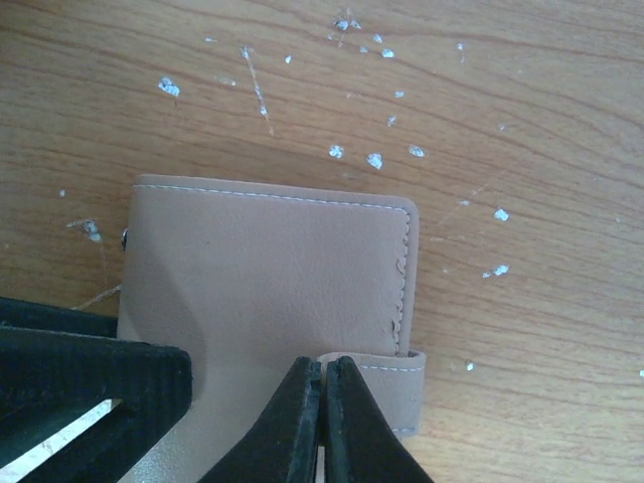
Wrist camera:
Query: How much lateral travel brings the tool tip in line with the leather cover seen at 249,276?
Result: 2.0 cm to the left
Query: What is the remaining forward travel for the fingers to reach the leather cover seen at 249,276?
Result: 1.4 cm
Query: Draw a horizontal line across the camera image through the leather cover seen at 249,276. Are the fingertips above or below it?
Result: below
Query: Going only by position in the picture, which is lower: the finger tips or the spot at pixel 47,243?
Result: the finger tips
